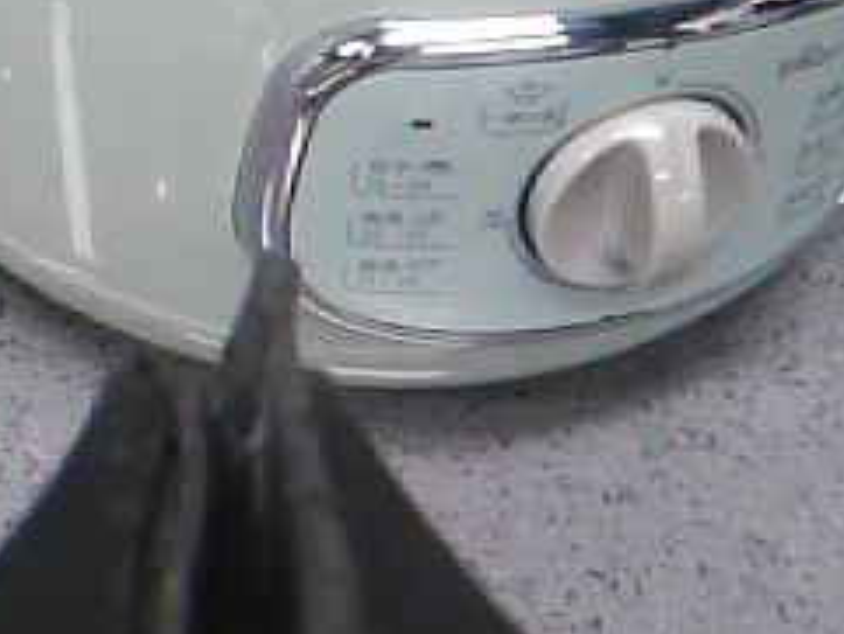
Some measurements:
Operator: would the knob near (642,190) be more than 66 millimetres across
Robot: No
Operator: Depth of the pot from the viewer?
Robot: 267 millimetres
